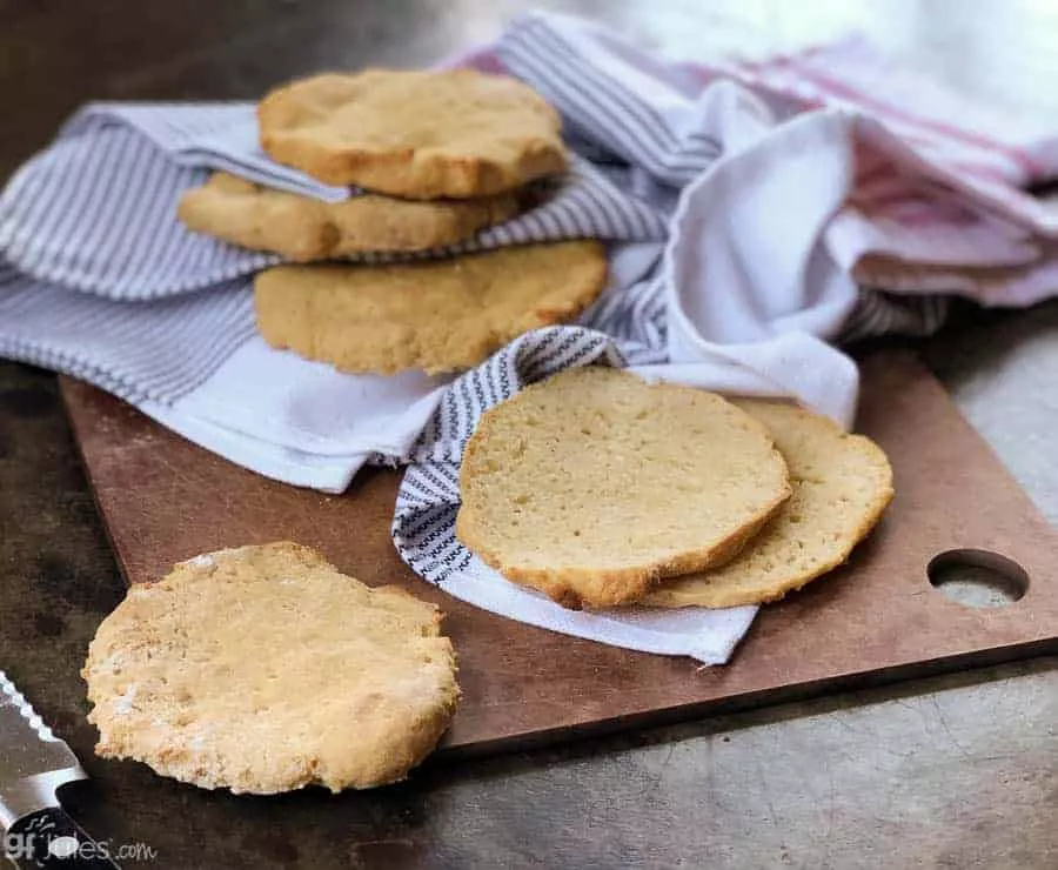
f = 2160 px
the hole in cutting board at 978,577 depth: 64.0 centimetres
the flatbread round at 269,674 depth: 56.8 centimetres
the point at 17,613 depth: 62.5 centimetres
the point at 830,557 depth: 62.1 centimetres
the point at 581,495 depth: 63.3 centimetres
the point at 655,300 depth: 72.0 centimetres
